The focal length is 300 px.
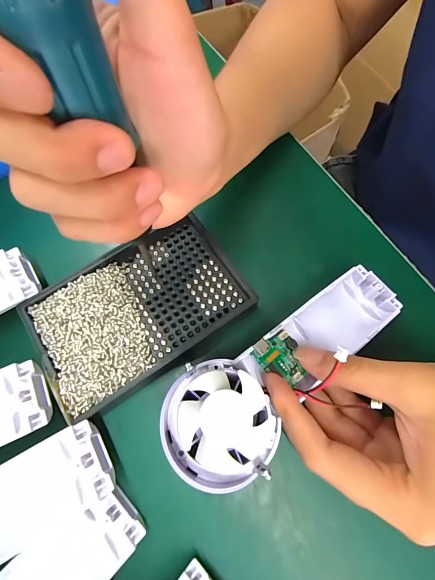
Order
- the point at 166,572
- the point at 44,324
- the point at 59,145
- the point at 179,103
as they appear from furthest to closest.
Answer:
the point at 44,324 > the point at 166,572 > the point at 179,103 > the point at 59,145

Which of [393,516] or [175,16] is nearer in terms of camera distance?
[175,16]

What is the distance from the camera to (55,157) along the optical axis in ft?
0.310

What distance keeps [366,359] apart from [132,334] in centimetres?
14.3

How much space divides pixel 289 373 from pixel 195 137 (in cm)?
13.8

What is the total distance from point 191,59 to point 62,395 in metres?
0.187

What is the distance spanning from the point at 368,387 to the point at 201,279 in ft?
0.401

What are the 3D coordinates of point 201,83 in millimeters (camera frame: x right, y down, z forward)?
(-6, -78, 113)

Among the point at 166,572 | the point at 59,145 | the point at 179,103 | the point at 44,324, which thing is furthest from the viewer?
the point at 44,324

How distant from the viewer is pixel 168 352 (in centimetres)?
19.9

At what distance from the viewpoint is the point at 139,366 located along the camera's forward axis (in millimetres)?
193

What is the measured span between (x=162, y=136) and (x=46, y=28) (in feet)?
0.169

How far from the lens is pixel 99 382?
0.187m

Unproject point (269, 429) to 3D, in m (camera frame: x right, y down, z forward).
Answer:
(0.026, 0.071, 0.152)

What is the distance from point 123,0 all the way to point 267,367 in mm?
174

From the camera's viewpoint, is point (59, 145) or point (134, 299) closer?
point (59, 145)

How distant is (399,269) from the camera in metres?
0.243

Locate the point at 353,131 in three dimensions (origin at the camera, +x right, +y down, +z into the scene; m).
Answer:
(0.264, -0.309, 0.584)

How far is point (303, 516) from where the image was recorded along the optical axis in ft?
0.590

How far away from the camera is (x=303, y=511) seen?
0.590 ft

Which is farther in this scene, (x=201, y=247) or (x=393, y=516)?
(x=201, y=247)

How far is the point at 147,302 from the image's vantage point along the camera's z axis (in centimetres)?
21.0

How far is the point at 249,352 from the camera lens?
18.3cm
